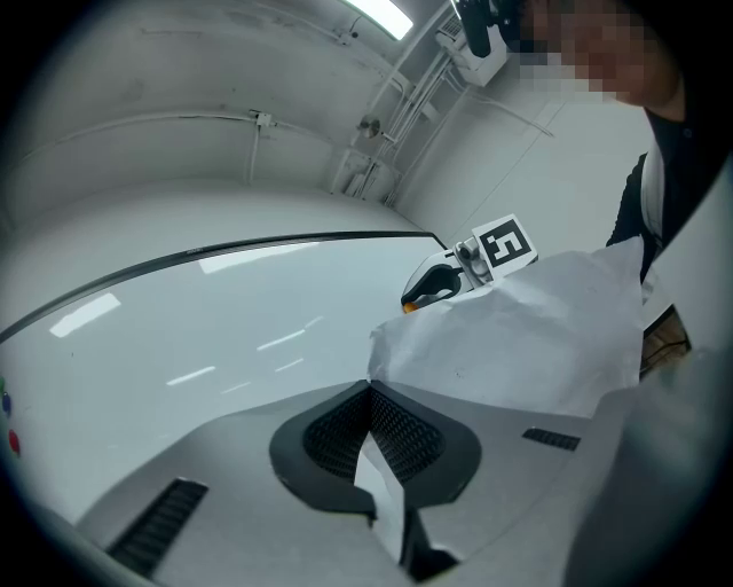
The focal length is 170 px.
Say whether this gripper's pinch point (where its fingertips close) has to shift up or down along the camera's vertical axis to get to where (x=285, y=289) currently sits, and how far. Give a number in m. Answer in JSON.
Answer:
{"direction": "up", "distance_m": 0.059}

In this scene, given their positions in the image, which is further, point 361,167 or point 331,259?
point 361,167

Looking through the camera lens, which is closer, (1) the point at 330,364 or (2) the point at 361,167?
(1) the point at 330,364

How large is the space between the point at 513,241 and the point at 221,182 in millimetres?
1690

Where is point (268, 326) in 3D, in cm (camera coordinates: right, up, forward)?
(-11.0, -3.6, 17.7)

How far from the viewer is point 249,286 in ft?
0.632

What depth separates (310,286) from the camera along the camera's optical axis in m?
0.230

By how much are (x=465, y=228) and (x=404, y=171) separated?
1.033 meters

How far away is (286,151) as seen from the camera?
108.1 centimetres

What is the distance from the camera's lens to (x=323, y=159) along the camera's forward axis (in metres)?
1.319

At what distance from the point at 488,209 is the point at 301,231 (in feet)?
5.930

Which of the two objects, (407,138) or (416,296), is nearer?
(416,296)

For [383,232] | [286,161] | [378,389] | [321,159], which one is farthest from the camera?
[321,159]

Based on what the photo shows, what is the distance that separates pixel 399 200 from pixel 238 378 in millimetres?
2496

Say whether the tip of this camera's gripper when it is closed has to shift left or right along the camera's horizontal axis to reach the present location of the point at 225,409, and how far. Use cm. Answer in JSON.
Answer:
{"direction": "left", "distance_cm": 13.7}

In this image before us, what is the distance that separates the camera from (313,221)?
1.153 meters

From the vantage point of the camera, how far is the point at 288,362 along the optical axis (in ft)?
0.540

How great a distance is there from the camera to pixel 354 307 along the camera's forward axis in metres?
0.236

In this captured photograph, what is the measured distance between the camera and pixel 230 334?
6.03 inches

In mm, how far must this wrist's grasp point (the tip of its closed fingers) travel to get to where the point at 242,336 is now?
149

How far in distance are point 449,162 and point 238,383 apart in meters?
2.435

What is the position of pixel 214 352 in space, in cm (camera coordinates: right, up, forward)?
(-15.3, -5.9, 13.6)

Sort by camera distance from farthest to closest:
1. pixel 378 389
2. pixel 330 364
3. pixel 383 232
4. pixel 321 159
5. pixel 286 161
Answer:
pixel 321 159 → pixel 286 161 → pixel 383 232 → pixel 330 364 → pixel 378 389

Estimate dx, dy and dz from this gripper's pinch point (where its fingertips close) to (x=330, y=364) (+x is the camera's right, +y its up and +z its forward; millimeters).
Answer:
(-48, -24, 71)

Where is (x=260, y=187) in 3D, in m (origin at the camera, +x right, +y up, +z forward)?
(-0.857, 0.860, 1.134)

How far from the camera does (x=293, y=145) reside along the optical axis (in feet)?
3.491

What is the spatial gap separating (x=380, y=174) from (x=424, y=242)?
1.761 meters
